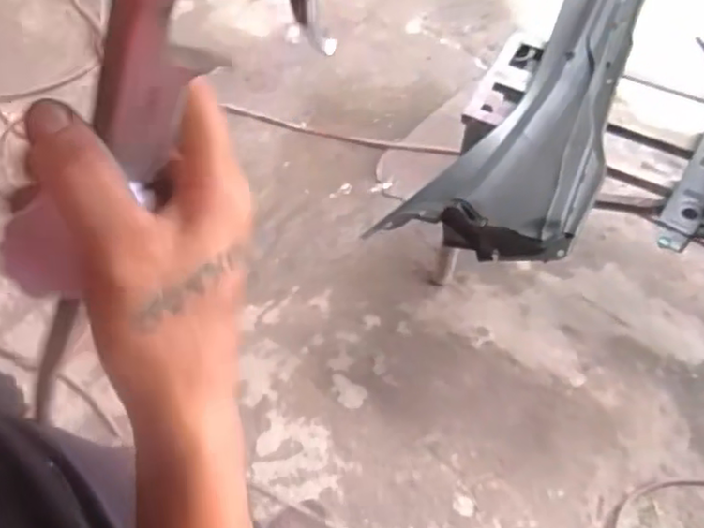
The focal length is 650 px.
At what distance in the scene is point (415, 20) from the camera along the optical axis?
2.057 m

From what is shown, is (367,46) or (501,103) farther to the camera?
(367,46)

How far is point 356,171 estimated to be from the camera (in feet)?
5.929

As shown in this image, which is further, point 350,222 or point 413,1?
point 413,1

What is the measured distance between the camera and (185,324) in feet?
0.749

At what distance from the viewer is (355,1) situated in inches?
84.53

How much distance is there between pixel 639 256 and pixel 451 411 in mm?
621

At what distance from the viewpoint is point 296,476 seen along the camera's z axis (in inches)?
55.60

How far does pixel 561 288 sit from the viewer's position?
1.607 meters

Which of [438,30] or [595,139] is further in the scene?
[438,30]

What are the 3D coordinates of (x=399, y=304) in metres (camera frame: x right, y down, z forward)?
(0.119, 0.104, 1.622)

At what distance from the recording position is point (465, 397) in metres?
1.496

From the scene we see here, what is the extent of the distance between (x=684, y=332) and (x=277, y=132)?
117.8cm

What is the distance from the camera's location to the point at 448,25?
2.046 m

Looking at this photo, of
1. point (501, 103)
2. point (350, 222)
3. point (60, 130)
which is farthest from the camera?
point (350, 222)

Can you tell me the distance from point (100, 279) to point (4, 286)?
1602mm

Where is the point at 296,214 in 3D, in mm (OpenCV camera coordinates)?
(-151, -132, 1751)

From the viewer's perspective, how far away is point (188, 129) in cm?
24.7

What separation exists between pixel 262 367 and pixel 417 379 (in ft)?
1.207

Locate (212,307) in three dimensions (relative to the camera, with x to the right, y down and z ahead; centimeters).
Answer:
(-5.1, 1.6, 23.5)

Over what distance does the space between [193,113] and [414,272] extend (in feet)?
4.713

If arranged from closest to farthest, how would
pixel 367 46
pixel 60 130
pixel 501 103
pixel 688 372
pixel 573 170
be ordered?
1. pixel 60 130
2. pixel 573 170
3. pixel 501 103
4. pixel 688 372
5. pixel 367 46

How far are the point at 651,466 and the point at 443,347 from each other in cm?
50.8
